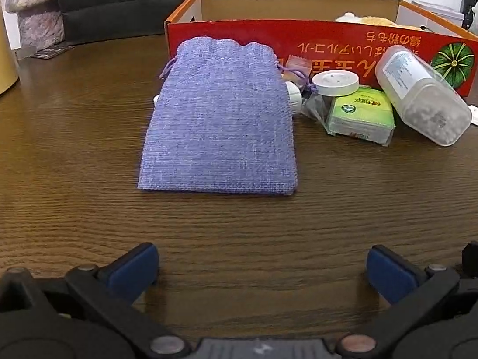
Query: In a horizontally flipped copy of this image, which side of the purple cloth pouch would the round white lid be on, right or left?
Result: left
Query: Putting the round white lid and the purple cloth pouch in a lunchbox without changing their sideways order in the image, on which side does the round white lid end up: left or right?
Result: right
